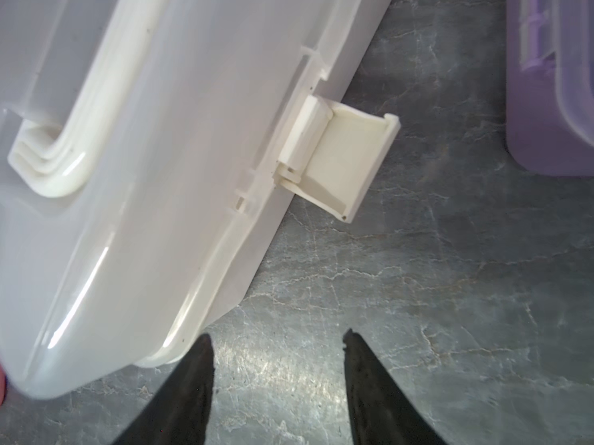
Judging by the image, how wide do you think the latch is?
A) 4.1 centimetres
B) 2.8 centimetres
A
What's the depth to the latch?
A) 12.6 centimetres
B) 23.7 centimetres
A
